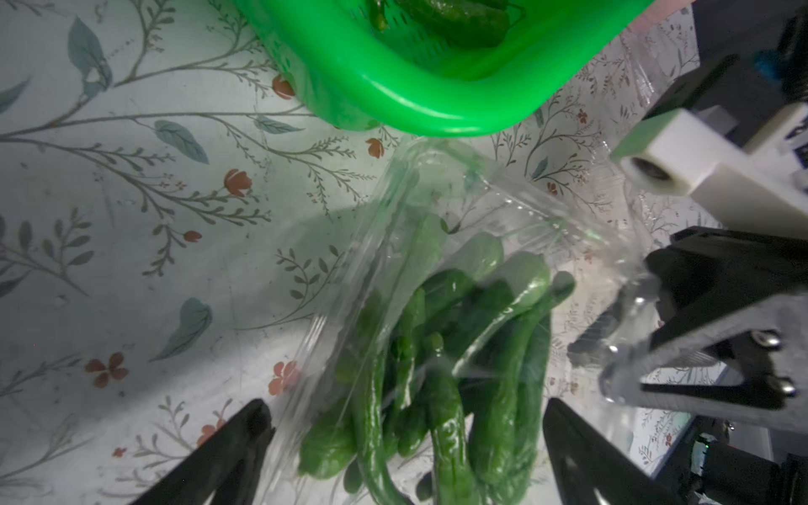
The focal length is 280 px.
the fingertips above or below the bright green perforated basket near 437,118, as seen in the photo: below
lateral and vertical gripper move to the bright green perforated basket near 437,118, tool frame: right by 0.01 m, then up by 0.08 m
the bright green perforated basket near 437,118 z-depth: 0.08 m
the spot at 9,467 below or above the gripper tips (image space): below
